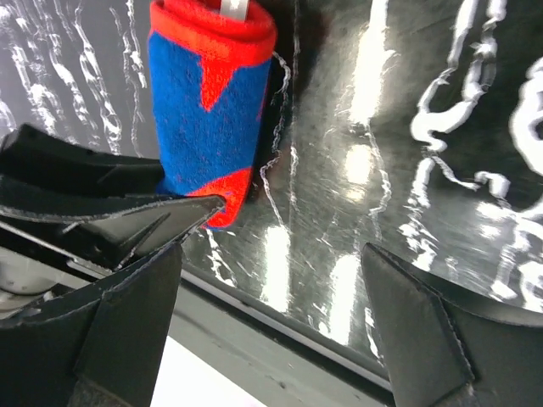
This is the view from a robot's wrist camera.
Measured from the camera, pixel (467, 342) is 0.068m away.
The actual distance between pixel (457, 236) and pixel (467, 342) is close to 0.116m.
Between pixel (468, 51) and pixel (379, 149), the one that comes first in depth is pixel (468, 51).
The depth at pixel (165, 265) is 0.125m.
Given pixel (457, 236) and pixel (293, 280), the farther one from the lens is pixel (293, 280).
